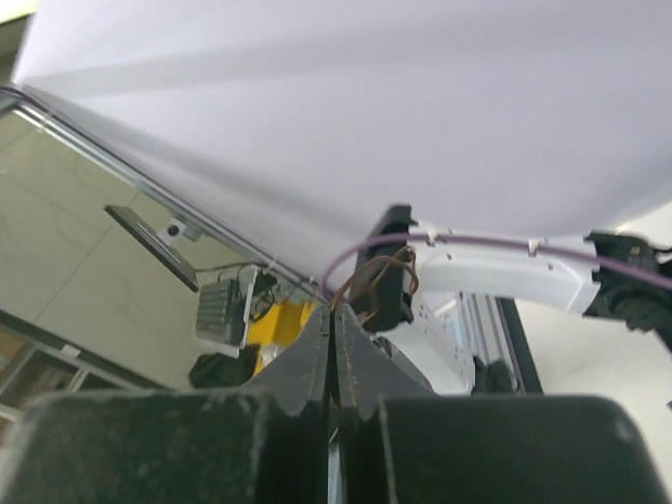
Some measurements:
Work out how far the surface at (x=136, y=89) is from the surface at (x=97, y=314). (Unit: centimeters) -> 221.6 cm
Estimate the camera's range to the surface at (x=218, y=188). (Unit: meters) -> 0.822 m
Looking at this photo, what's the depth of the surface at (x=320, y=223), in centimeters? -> 85.4 cm
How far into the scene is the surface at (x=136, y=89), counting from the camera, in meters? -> 0.706 m
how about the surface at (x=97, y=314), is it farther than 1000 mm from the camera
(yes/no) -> Yes
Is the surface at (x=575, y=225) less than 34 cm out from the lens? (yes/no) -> No
